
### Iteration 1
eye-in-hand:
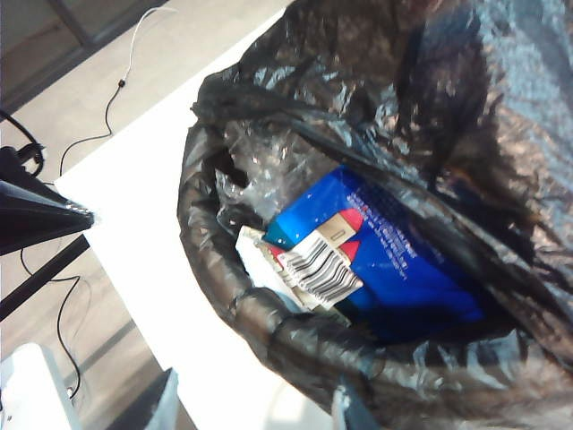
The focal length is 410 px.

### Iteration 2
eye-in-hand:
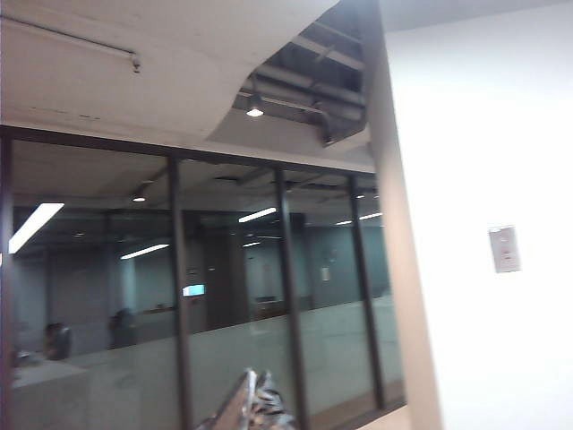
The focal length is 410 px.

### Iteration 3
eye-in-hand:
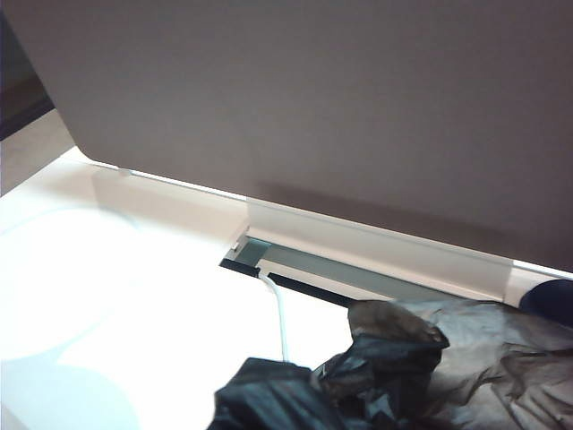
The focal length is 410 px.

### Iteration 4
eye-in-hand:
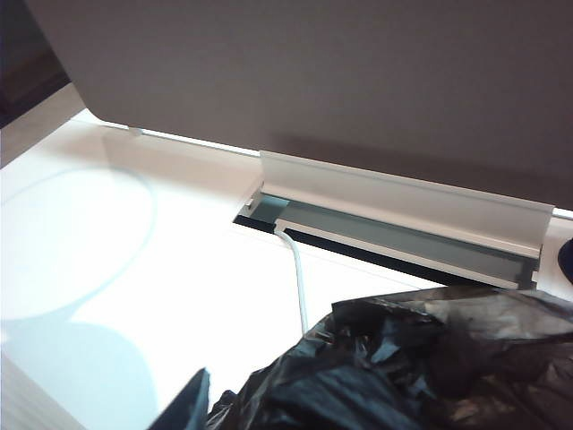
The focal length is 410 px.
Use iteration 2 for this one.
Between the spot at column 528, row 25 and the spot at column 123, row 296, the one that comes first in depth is the spot at column 528, row 25.
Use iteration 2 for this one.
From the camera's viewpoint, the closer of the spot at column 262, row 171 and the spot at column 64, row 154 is the spot at column 64, row 154.
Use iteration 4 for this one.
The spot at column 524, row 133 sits 43 cm from the camera.
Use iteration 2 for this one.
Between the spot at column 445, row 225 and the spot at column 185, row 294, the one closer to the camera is the spot at column 445, row 225.
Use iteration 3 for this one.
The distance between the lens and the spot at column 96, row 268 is 63 cm.
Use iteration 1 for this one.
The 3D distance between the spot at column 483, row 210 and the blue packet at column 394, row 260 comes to 5 cm.
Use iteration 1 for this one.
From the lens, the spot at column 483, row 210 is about 14 cm away.
